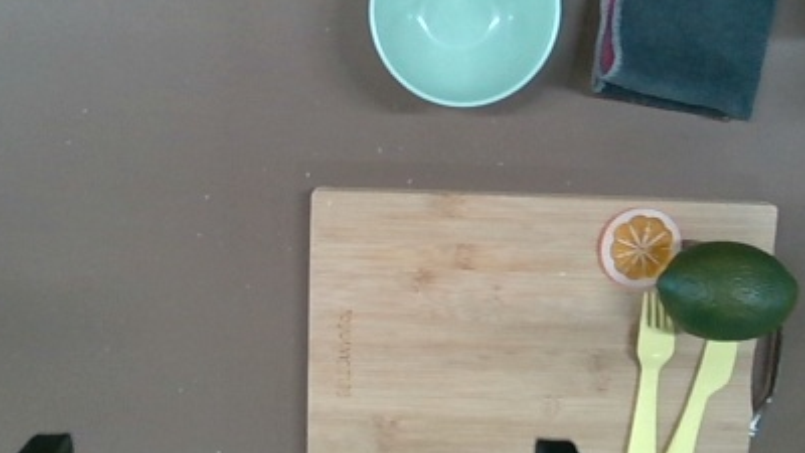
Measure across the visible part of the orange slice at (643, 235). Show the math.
True size ≈ 5.8 cm
Edges: (612, 278), (661, 212)
Apparent size = √((661 − 612)² + (278 − 212)²) = 82 px
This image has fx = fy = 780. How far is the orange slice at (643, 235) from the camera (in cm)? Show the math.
Distance = focal length × true size / apparent size = 780 × 5.8 / 82 = 55.2 cm
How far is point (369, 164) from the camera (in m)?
0.562
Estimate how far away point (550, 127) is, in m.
0.554
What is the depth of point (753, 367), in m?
0.572
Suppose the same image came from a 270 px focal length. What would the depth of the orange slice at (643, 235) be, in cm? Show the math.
Distance = focal length × true size / apparent size = 270 × 5.8 / 82 = 19.1 cm
